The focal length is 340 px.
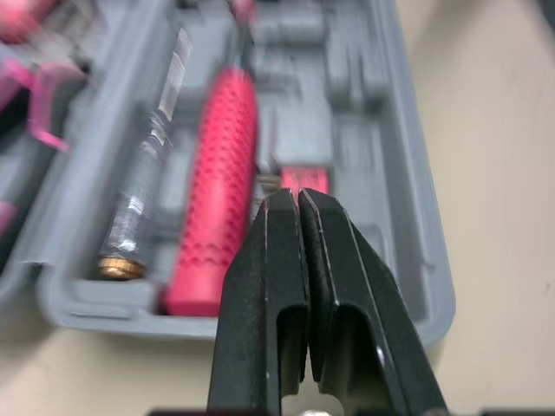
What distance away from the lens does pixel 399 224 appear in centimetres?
11.4

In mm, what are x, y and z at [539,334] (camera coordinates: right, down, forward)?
(81, 39, 104)

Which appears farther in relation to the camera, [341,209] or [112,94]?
[112,94]

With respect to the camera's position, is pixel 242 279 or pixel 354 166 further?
pixel 354 166

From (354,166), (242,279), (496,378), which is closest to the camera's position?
(242,279)

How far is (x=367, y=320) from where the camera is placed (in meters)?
0.055

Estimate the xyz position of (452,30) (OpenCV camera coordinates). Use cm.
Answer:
(9.7, -9.9, 18.7)

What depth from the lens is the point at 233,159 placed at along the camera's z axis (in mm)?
122

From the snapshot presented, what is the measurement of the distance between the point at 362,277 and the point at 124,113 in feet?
0.385

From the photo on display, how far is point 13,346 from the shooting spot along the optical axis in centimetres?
11.7

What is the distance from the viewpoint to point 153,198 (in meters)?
0.130

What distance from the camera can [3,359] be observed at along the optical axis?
4.54 inches

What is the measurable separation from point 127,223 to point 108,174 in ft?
0.065

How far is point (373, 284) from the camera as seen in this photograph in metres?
0.061

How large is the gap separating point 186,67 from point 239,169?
0.208 feet

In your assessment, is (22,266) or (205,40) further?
(205,40)

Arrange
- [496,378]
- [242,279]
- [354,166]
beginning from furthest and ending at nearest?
[354,166]
[496,378]
[242,279]

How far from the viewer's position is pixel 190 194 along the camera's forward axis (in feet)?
0.395

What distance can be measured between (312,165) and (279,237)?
0.058 m

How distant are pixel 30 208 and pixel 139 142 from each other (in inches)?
1.82

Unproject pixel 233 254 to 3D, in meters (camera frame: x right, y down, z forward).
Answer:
(-0.014, 0.015, 0.108)

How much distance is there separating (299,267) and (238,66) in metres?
0.117

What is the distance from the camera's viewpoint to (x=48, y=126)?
0.442 ft
